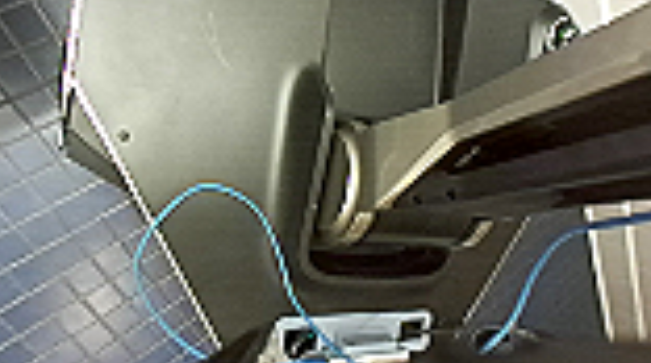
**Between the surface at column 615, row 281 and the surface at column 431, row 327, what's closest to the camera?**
Looking at the surface at column 615, row 281 and the surface at column 431, row 327, what sits nearer the lens is the surface at column 431, row 327.

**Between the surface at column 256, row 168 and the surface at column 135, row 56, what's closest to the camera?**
Looking at the surface at column 256, row 168 and the surface at column 135, row 56, what sits nearer the lens is the surface at column 135, row 56.

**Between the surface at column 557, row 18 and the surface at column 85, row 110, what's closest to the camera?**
Looking at the surface at column 557, row 18 and the surface at column 85, row 110, what sits nearer the lens is the surface at column 85, row 110.

